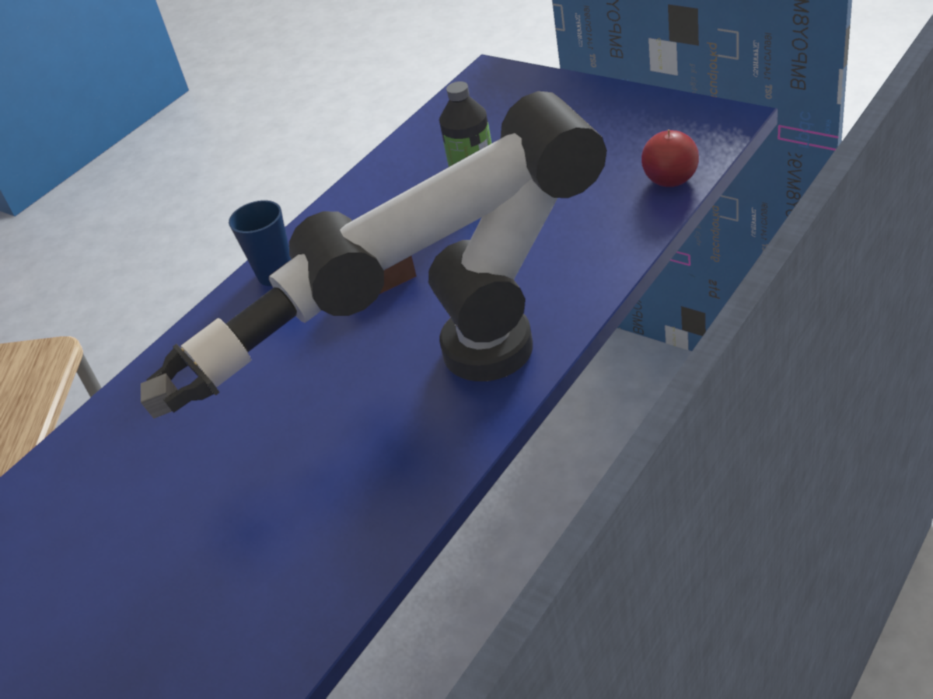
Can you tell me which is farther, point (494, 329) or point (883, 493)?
point (883, 493)

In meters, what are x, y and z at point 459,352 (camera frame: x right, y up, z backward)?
(-0.008, -0.004, -1.337)

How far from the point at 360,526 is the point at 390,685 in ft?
2.94

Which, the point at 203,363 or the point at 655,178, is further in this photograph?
the point at 655,178

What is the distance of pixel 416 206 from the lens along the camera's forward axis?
4.047ft

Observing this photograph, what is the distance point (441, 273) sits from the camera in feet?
4.29

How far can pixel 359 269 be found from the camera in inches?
49.02

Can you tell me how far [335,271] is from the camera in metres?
1.23

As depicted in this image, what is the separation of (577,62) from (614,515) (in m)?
1.59

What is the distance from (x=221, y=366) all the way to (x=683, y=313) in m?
1.43

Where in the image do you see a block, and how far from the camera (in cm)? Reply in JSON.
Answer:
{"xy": [156, 395], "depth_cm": 120.3}

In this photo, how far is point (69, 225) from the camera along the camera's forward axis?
3301 mm

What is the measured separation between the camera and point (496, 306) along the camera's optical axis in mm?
1281

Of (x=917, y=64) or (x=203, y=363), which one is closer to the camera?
(x=917, y=64)

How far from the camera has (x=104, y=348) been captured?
285.0 centimetres

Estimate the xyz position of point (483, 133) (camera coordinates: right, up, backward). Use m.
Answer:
(0.024, 0.304, -1.585)

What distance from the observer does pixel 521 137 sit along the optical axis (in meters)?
1.22

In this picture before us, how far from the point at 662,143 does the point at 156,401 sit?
75.7cm
